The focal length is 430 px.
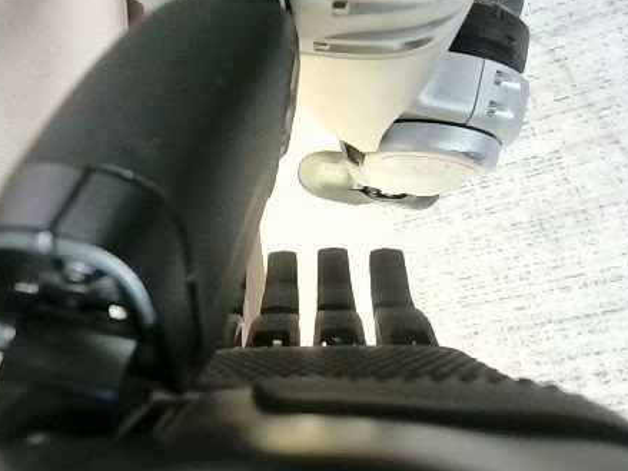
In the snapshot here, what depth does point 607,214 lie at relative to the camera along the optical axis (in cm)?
60.3

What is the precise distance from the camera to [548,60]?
608 mm

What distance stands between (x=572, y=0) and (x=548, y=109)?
13.9 centimetres

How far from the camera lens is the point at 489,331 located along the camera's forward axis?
62.7cm

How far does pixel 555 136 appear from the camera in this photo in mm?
610

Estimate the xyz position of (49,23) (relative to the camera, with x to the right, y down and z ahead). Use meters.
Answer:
(-0.218, -0.175, 0.338)

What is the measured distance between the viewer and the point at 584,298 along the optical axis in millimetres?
607

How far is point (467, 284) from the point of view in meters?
0.631

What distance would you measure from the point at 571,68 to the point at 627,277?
27.8 cm

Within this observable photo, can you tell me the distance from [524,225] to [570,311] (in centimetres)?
12.6

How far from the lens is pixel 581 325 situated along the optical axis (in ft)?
1.995

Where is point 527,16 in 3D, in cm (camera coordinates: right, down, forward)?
(27.8, -28.9, 60.9)

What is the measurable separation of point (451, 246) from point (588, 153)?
20.4 cm

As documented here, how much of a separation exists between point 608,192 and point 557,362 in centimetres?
23.2

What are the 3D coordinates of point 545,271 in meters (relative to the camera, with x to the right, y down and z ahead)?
(0.305, 0.048, 0.615)

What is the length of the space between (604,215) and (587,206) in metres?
0.023

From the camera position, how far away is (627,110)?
0.597 meters

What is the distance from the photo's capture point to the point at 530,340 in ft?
2.030
